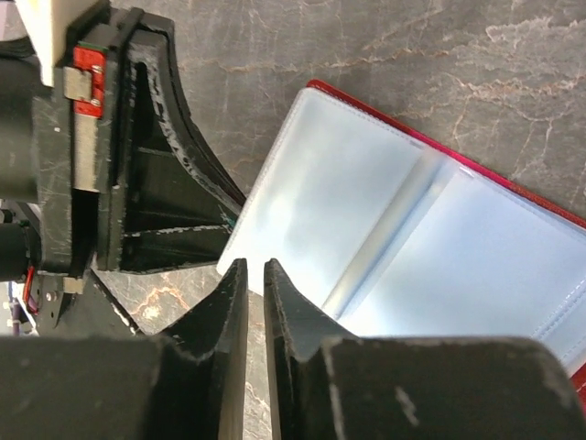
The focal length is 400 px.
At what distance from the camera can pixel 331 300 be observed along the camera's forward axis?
0.185 m

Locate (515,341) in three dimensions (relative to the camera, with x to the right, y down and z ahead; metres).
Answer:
(0.019, 0.011, 0.036)

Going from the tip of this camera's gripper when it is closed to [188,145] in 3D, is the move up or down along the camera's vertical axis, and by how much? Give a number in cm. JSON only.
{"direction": "up", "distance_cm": 4.5}

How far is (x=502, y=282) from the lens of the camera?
0.497ft

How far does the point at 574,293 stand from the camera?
140mm

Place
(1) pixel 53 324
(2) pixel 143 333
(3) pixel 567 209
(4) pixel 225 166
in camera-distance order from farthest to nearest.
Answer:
(1) pixel 53 324 > (2) pixel 143 333 > (4) pixel 225 166 > (3) pixel 567 209

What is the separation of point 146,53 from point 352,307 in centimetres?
13.4

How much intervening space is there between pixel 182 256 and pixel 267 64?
11.7 centimetres

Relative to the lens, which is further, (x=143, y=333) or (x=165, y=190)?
(x=143, y=333)

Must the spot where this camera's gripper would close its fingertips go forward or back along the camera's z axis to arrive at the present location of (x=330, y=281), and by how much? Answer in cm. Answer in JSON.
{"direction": "forward", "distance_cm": 3.4}

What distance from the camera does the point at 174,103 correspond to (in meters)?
0.135

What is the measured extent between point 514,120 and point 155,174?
0.138 m

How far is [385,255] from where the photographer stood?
174mm

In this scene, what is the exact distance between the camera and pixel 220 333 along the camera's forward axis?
8.0 centimetres

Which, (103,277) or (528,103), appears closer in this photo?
(528,103)

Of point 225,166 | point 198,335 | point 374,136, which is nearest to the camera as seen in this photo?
point 198,335

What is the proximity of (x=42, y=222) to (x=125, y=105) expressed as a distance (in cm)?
5.2

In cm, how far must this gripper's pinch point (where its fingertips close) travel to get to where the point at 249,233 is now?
3.4

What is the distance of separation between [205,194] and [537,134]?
0.128 meters

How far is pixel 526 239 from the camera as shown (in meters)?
0.148

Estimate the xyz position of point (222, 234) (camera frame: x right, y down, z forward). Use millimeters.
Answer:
(-34, 7, 185)

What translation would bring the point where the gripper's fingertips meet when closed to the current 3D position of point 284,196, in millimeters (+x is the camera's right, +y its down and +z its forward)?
(10, -28, 29)

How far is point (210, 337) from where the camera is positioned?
2.97 inches

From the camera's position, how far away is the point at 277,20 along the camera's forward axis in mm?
217

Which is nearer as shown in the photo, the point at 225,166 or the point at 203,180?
the point at 203,180

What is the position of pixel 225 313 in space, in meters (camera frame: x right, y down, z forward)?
(-0.016, 0.022, 0.091)
